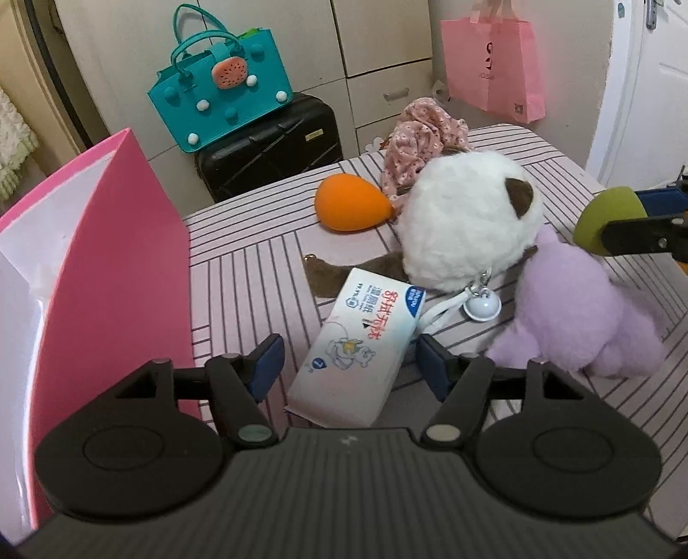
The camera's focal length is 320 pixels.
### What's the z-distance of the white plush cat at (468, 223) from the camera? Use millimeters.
About 139 mm from the camera.

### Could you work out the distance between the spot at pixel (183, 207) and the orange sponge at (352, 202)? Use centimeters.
Approximately 87.2 cm.

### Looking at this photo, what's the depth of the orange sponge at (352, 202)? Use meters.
It's roughly 0.206 m from the lens.

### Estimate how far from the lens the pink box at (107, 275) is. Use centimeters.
11.3 cm.

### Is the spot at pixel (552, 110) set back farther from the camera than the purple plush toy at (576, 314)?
Yes

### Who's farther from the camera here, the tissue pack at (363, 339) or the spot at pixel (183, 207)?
It's the spot at pixel (183, 207).

